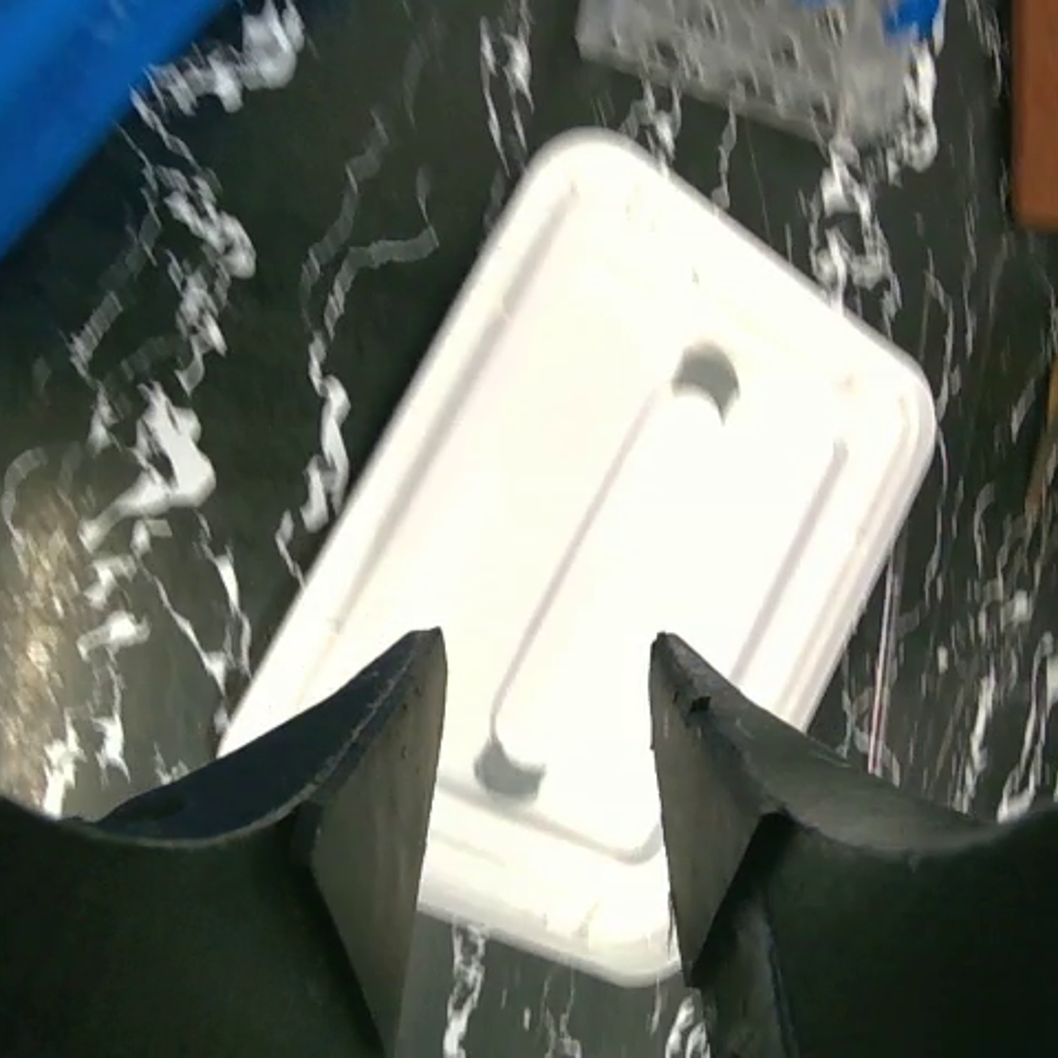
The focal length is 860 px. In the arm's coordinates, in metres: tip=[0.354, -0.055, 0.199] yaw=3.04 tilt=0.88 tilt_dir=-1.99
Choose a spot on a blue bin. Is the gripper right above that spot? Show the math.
Blue bin: at (1, 113)
Where the gripper would land: (373, 569)
Error right in the picture ≈ -0.104 m
Error up in the picture ≈ 0.120 m
Picture right, in the arm's axes = (cos(yaw), sin(yaw)) = (cos(3.04), sin(3.04)) = (-0.995, 0.101)
Picture up, in the arm's axes = (-sin(yaw), cos(yaw)) = (-0.101, -0.995)
Move = error right * picture right + error up * picture up = -0.104 * (-0.995, 0.101) + 0.120 * (-0.101, -0.995) = (0.091, -0.130) m
Target = tip + move = (0.354, -0.055) + (0.091, -0.130) = (0.445, -0.185) m
Distance to move = sqrt(0.091^2 + (-0.130)^2) = 0.159 m
Lined up (within 0.02 m)? 0.159 >= 0.02, so no
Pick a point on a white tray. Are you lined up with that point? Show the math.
White tray: at (618, 508)
Where the gripper would land: (373, 569)
Error right in the picture ≈ 0.101 m
Error up in the picture ≈ 0.023 m
Picture right, in the arm's axes = (cos(yaw), sin(yaw)) = (cos(3.04), sin(3.04)) = (-0.995, 0.101)
Picture up, in the arm's axes = (-sin(yaw), cos(yaw)) = (-0.101, -0.995)
Move = error right * picture right + error up * picture up = 0.101 * (-0.995, 0.101) + 0.023 * (-0.101, -0.995) = (-0.103, -0.013) m
Target = tip + move = (0.354, -0.055) + (-0.103, -0.013) = (0.251, -0.068) m
Distance to move = sqrt((-0.103)^2 + (-0.013)^2) = 0.104 m
Lined up (within 0.02 m)? 0.104 >= 0.02, so no
